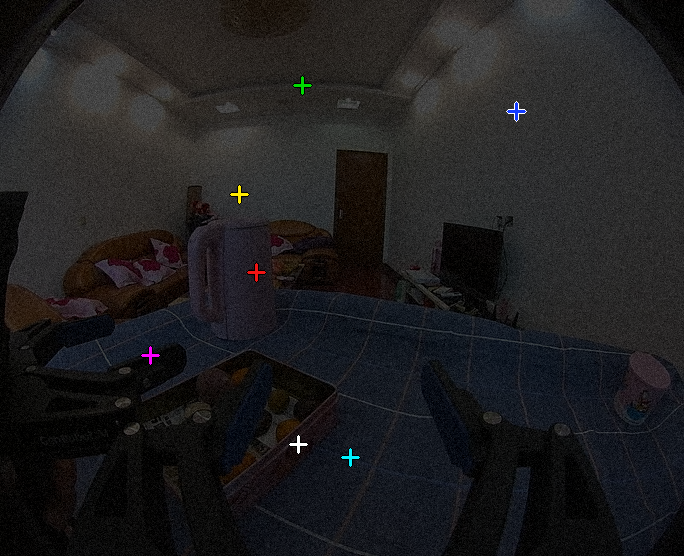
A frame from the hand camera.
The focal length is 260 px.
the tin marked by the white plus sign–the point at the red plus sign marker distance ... 0.31 meters
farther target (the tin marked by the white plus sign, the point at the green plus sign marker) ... the point at the green plus sign marker
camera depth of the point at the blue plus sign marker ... 1.12 meters
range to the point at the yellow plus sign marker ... 3.95 meters
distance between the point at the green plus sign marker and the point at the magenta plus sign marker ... 3.95 meters
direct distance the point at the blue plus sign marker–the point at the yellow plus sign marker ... 4.08 meters
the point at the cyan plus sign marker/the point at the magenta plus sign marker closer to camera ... the point at the magenta plus sign marker
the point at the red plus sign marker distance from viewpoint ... 0.44 meters
